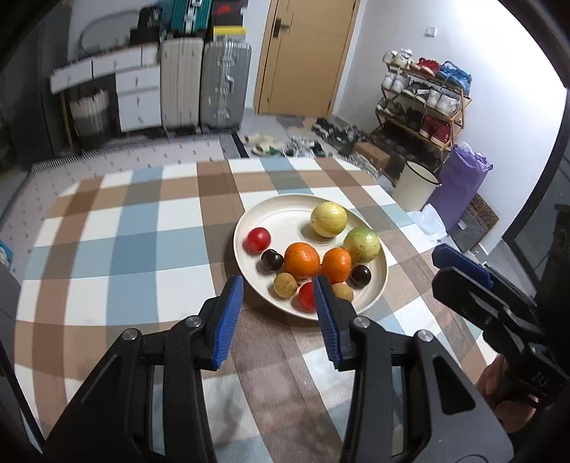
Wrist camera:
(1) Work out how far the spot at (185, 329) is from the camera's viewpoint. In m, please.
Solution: 0.070 meters
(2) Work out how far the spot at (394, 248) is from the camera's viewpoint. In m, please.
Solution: 0.318 meters
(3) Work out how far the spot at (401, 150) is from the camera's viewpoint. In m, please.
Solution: 1.322 meters
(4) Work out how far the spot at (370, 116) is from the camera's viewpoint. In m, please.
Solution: 1.861 meters
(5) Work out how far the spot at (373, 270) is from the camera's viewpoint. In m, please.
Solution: 0.263 meters
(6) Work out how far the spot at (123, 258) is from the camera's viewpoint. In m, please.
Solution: 0.220 meters
